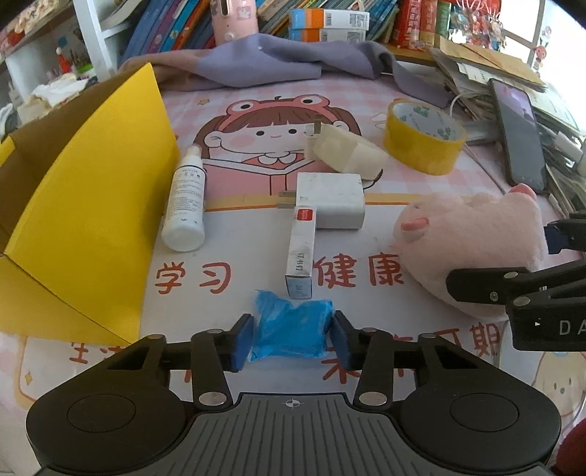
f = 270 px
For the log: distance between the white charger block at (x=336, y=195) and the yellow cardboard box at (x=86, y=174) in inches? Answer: approx 6.5 in
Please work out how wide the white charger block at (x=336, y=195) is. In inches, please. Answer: Around 1.9 in, I'd say.
